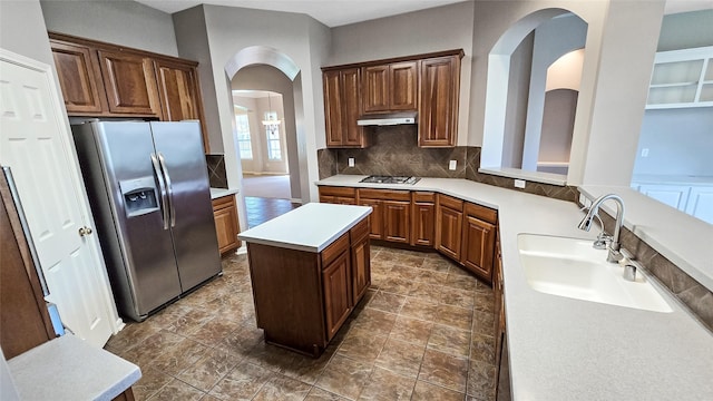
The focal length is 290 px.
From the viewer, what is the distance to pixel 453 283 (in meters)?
2.97

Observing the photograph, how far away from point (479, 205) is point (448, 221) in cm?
54

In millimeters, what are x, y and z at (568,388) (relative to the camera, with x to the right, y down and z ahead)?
(535, 473, 740)

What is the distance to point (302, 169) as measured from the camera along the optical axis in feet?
15.8

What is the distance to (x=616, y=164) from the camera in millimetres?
2293

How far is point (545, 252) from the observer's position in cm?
172

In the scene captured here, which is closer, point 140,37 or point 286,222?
point 286,222

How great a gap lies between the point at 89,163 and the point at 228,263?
69.4 inches

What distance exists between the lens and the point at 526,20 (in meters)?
2.86

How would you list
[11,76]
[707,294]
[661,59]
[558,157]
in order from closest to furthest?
[707,294] < [11,76] < [661,59] < [558,157]

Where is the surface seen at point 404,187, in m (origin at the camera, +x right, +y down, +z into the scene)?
(0.58, -0.15, 3.51)

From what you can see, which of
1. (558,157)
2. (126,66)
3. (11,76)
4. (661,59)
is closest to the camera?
(11,76)

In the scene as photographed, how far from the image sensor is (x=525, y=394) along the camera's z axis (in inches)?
28.5

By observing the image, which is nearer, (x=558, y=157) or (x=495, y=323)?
(x=495, y=323)

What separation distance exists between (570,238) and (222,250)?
3.45 metres

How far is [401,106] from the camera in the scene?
3.59m

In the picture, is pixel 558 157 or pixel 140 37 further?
pixel 558 157

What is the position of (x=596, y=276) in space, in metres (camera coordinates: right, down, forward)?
(1.23, 0.39, 1.50)

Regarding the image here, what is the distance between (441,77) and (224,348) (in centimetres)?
339

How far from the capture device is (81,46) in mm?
2492

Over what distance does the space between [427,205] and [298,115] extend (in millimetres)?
2163

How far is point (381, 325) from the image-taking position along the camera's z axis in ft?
7.73

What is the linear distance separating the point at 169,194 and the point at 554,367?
2888 mm
